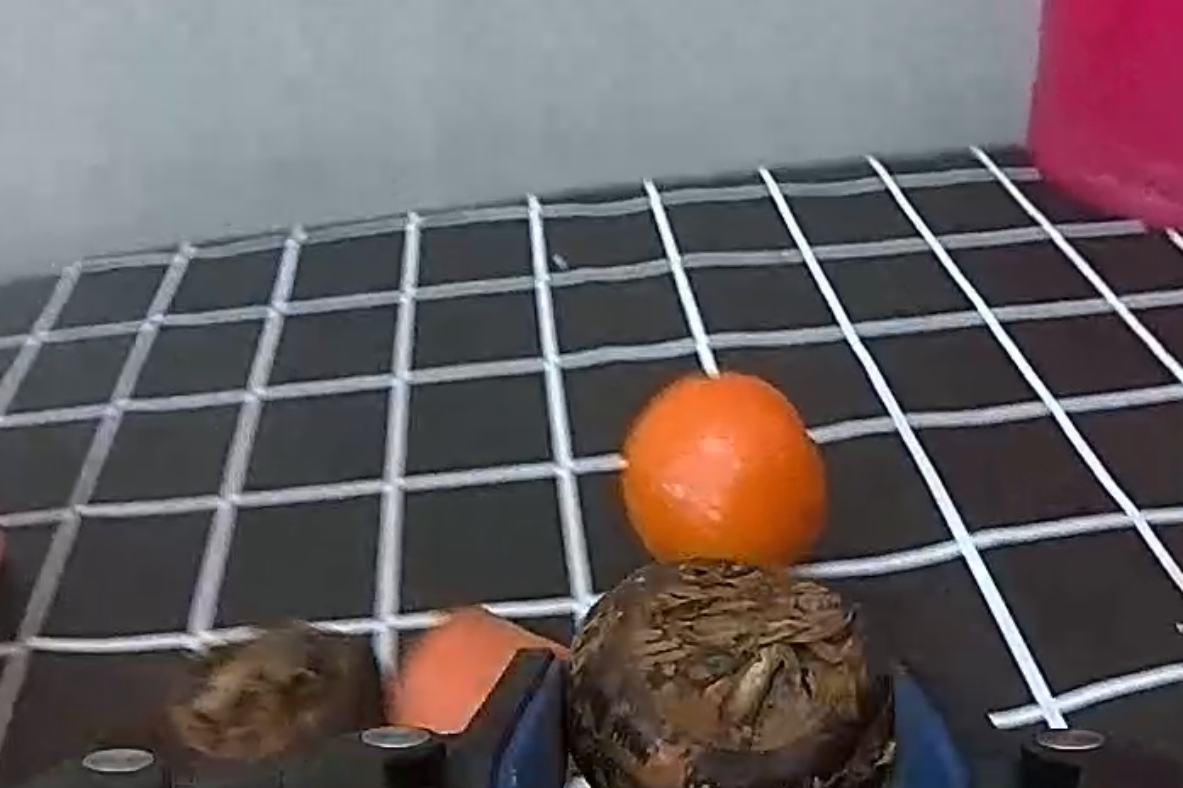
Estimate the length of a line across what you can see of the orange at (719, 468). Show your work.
Real size ≈ 3.9 cm
Edges: (621, 462), (826, 475)
Size in the image = √((826 − 621)² + (475 − 462)²) = 205 px
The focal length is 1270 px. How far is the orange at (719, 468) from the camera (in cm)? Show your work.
Distance = focal length × real size ÷ size in the image = 1270 × 3.9 ÷ 205 = 24.2 cm
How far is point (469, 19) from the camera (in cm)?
42.6
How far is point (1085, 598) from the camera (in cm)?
24.7
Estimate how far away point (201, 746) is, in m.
0.18
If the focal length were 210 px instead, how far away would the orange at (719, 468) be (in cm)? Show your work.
Distance = focal length × real size ÷ size in the image = 210 × 3.9 ÷ 205 = 4.0 cm
